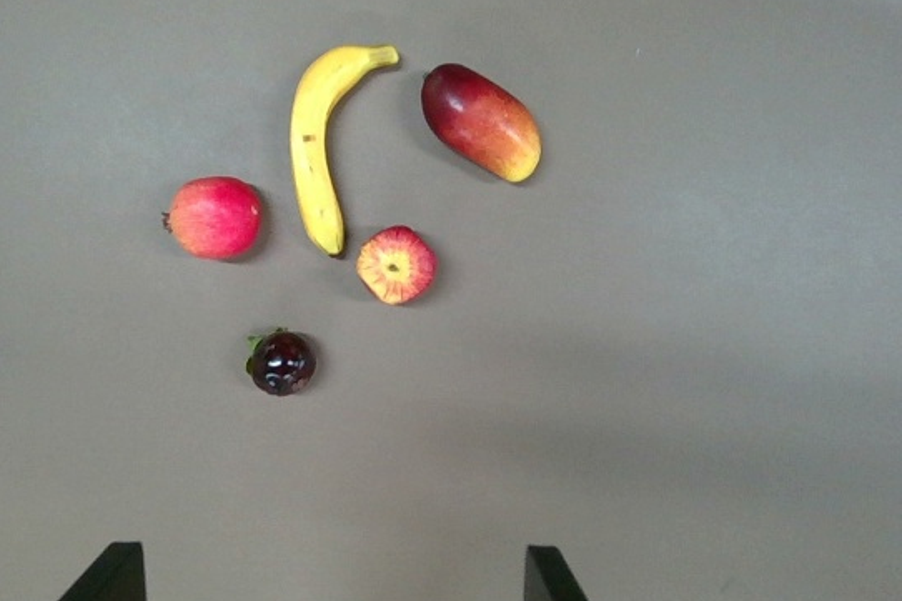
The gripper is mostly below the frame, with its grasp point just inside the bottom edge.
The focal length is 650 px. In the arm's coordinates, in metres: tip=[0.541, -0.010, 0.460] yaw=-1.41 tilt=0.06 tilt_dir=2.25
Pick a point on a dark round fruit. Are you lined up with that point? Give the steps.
Dark round fruit: pixel (282, 362)
Where the gripper would land: (388, 343)
Error right in the image ≈ -0.096 m
Error up in the image ≈ -0.010 m
Image right, in the arm's axes = (cos(yaw), sin(yaw)) = (cos(-1.41), sin(-1.41)) = (0.160, -0.987)
Image up, in the arm's axes = (-sin(yaw), cos(yaw)) = (0.987, 0.160)
Move = error right × image right + error up × image up = -0.096 × (0.160, -0.987) + (-0.010) × (0.987, 0.160) = (-0.025, 0.093) m
Goal = tip + move = (0.541, -0.010) + (-0.025, 0.093) = (0.516, 0.083) m
Length of the move = √((-0.025)² + 0.093²) = 0.096 m
Lined up (within 0.02 m)? 0.096 ≥ 0.02, so no
